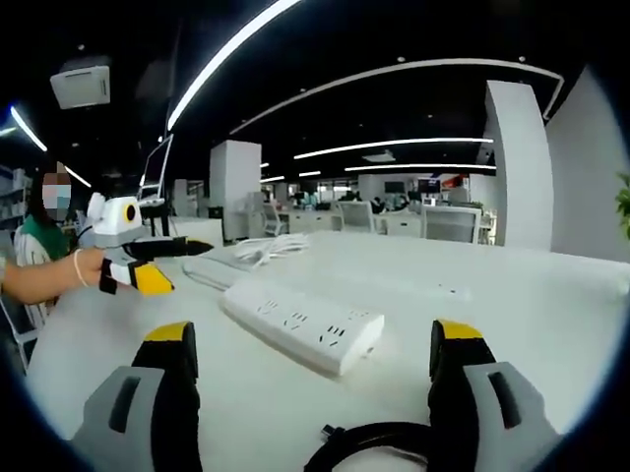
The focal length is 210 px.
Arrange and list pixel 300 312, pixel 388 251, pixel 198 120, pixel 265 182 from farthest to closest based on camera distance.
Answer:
pixel 265 182, pixel 198 120, pixel 388 251, pixel 300 312

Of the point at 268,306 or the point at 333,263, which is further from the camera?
the point at 333,263

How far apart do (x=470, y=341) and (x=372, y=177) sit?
5.394 meters

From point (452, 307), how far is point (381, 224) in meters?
2.192

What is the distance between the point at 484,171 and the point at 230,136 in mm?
6228

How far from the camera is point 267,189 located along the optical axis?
5.329m

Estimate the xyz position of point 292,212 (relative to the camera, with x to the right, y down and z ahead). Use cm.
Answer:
(-32.7, -35.8, 325.6)

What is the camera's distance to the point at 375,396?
0.427 ft

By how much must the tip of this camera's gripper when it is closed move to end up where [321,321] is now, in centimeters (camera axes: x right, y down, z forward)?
(-0.3, 3.1, 7.1)

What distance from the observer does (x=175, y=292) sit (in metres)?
0.312

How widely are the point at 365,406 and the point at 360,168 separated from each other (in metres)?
5.413

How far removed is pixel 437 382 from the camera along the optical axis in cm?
6.1

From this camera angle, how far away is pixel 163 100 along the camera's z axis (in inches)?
18.17

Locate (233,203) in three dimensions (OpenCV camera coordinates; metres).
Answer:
(-1.791, -0.732, 4.396)

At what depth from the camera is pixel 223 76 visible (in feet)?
7.100

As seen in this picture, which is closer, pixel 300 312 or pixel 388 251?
pixel 300 312

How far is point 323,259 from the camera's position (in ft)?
1.803

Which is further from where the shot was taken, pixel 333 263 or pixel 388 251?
pixel 388 251

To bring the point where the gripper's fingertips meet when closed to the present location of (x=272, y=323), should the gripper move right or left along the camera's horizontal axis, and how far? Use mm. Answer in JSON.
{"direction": "left", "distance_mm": 58}

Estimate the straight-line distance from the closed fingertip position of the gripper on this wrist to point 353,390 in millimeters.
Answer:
83

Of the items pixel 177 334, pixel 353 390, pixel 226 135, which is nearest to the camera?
pixel 177 334

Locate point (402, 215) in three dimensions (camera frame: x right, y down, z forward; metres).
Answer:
(1.049, -0.235, 2.308)

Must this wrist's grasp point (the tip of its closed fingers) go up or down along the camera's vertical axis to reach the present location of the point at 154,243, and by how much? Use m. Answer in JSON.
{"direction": "up", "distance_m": 0.044}

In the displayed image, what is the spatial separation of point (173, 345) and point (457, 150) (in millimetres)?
5566

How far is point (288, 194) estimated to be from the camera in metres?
5.252

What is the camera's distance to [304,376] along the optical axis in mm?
161

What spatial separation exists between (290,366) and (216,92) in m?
3.806
